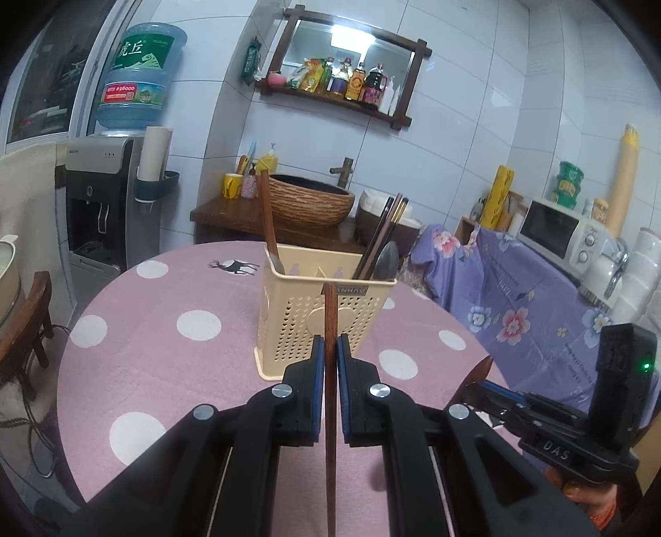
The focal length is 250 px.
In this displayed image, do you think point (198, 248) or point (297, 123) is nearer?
point (198, 248)

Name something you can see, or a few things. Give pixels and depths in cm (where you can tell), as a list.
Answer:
- purple flowered cloth (517, 298): 80.8 cm
- woven basin (310, 203): 83.4 cm
- cream perforated utensil holder (306, 322): 26.6 cm
- brown wooden chopstick (331, 326): 12.3 cm
- wooden chair (29, 322)
- microwave (562, 236)

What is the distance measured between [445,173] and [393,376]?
48.78 inches

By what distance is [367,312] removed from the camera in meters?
0.291

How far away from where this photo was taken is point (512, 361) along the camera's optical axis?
70.6cm

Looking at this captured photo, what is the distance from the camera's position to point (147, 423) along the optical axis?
180mm

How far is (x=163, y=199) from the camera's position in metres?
0.798

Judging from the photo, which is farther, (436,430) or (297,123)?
(297,123)

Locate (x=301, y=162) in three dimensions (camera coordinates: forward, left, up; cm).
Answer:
(115.5, 14.6, 56.3)

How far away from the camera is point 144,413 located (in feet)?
0.614

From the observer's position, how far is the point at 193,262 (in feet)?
1.595

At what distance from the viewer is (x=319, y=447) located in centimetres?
23.1

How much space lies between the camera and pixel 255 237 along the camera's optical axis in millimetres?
876

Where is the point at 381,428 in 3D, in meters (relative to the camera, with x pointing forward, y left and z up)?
(0.066, -0.015, -0.046)

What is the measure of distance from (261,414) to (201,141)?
0.945 m

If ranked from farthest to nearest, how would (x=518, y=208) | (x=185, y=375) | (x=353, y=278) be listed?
(x=518, y=208) > (x=353, y=278) > (x=185, y=375)

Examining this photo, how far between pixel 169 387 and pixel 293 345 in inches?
6.39

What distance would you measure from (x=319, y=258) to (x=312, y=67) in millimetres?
1094
